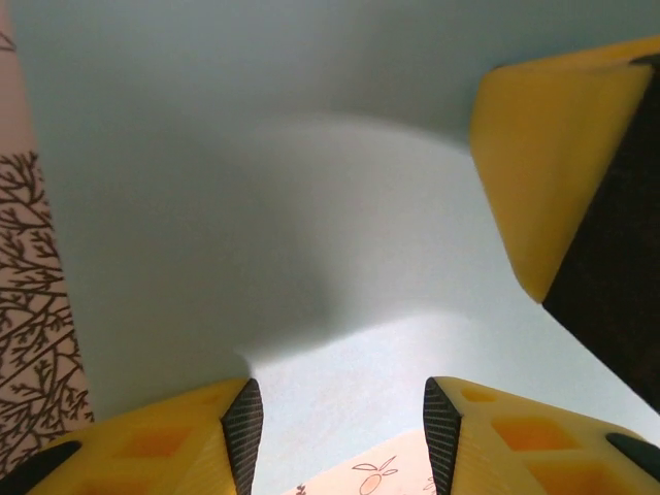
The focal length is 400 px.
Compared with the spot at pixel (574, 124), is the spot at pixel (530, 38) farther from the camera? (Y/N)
Y.
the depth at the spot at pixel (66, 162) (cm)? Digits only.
6.2
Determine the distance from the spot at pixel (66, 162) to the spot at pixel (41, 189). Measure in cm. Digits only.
0.5
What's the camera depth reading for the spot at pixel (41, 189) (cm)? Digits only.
6.1
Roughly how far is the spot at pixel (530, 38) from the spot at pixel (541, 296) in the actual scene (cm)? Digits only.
8.3
